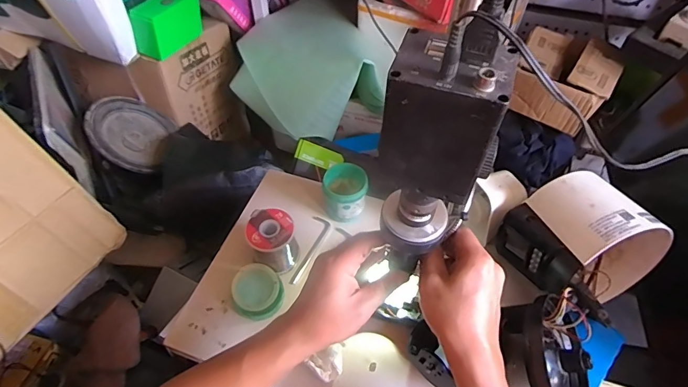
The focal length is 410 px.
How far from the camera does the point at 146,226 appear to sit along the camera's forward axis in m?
0.909

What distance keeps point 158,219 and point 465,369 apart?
76.9 centimetres

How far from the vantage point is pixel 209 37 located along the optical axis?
101.4 centimetres

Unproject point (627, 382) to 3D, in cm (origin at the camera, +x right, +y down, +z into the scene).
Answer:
(44.0, 29.3, 64.0)

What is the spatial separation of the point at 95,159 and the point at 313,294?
793 millimetres

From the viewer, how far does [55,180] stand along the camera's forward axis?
2.313ft

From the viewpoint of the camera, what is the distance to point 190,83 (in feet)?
3.300

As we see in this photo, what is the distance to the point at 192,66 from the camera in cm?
99.8

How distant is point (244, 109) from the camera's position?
48.07 inches

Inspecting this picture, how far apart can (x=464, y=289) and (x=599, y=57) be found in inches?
33.26

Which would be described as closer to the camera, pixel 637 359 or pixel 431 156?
pixel 431 156

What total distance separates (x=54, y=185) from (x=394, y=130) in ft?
2.266

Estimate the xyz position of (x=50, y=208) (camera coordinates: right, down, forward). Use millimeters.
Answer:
(-497, 26, 698)

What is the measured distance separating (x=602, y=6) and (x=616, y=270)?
985 millimetres

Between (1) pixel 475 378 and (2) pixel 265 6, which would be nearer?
(1) pixel 475 378

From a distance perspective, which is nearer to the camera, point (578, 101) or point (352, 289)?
point (352, 289)

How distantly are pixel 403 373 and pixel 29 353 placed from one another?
28.17 inches

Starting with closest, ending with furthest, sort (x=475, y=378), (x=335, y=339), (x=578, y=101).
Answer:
(x=475, y=378) < (x=335, y=339) < (x=578, y=101)

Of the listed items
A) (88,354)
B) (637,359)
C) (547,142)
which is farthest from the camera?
(547,142)

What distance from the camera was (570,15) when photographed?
122.8cm

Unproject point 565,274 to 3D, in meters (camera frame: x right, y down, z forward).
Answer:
(0.240, 0.088, 0.448)

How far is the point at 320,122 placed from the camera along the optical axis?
3.098ft

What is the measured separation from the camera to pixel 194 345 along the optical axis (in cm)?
51.2
